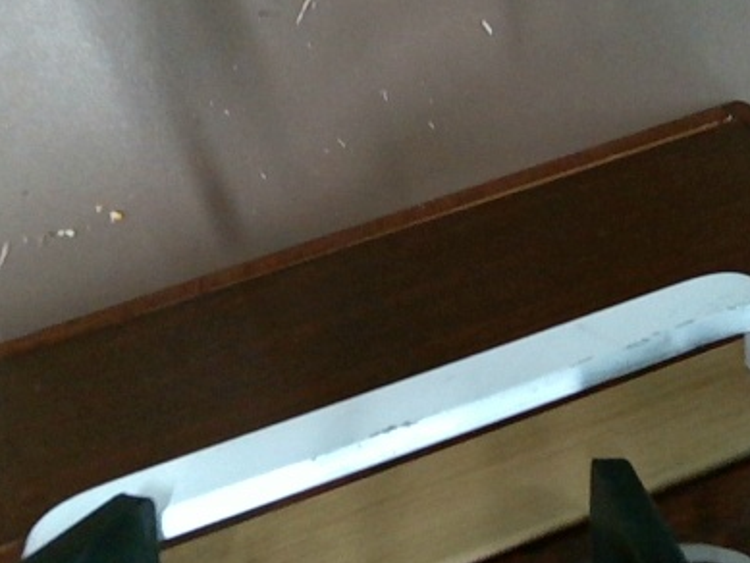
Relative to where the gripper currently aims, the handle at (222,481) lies 31 mm left and 5 mm up.
